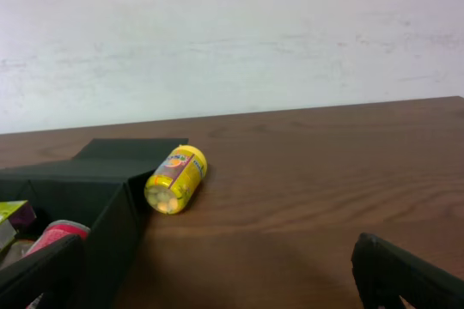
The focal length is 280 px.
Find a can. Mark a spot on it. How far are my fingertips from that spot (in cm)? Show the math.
Where the fingertips would meet: at (215, 255), depth ≈ 9.5 cm
Can: at (177, 177), depth ≈ 34.2 cm
Forward = object depth − fingertip depth = 34.2 − 9.5 = 24.7 cm
Right of the fingertips ≈ -4.7 cm
Down from the fingertips ≈ -0.6 cm
Straight-line distance = √(forward² + right² + down²) = √(24.7² + (-4.7)² + (-0.6)²) = 25.2 cm
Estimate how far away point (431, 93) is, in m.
0.619
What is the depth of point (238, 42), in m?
0.561
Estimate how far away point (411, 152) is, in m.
0.443
